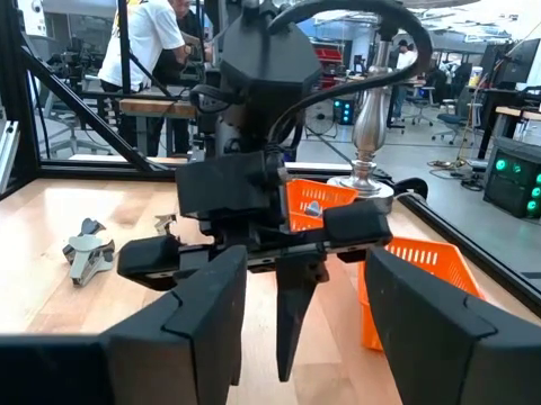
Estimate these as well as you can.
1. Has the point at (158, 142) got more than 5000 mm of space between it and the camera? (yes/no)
No.
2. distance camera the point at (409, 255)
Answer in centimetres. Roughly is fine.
Its depth is about 43 cm.
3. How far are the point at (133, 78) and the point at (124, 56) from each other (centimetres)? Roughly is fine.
Roughly 18 cm in a straight line.
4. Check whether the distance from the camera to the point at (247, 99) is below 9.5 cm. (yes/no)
No.
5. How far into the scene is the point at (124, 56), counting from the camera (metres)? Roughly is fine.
The camera is 1.89 m from the point at (124, 56).
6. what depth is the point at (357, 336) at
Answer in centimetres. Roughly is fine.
Roughly 35 cm.
